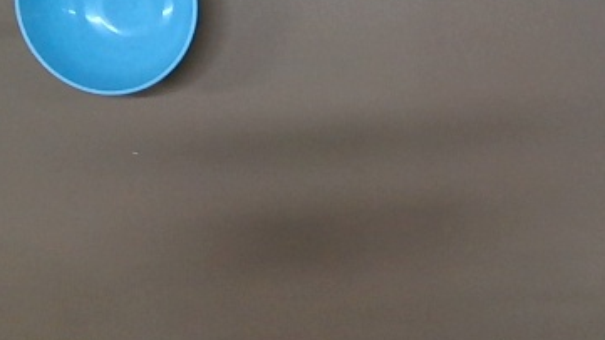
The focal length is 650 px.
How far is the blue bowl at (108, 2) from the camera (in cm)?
47.0
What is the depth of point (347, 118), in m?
0.54
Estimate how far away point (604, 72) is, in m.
0.53
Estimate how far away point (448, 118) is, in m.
0.54
